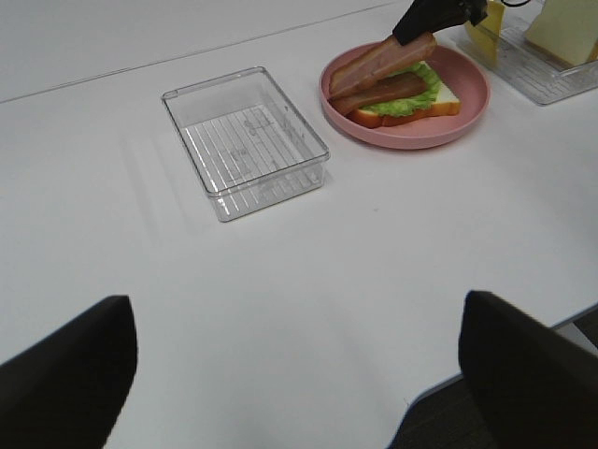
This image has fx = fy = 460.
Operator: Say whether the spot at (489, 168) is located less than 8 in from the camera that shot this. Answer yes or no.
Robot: no
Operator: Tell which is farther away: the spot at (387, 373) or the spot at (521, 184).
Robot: The spot at (521, 184), it's more distant.
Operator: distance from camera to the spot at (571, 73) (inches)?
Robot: That's 21.8 in.
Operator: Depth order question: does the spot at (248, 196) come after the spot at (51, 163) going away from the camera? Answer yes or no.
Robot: no
